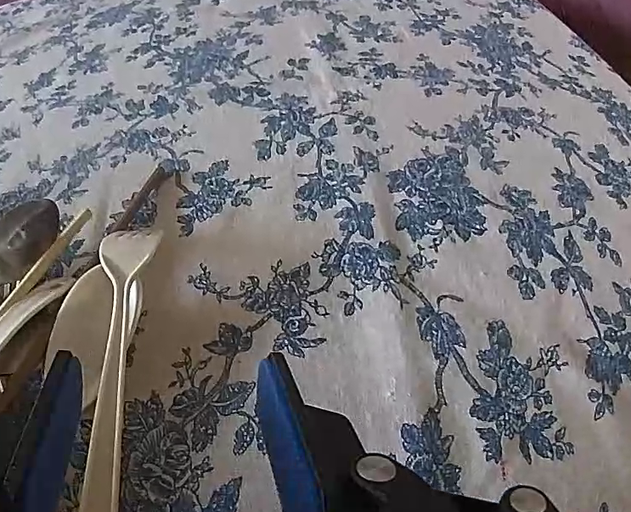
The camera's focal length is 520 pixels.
Q1. Which of the point at <527, 356> and the point at <270, 265> is at the greater distance from the camera?
A1. The point at <270, 265>

Q2. what is distance of the point at <94, 239> to the camera
In inches, please.
A2. 9.3 in

Q3. Give me the depth of the point at <485, 58>. In inches, please.
A3. 14.0 in

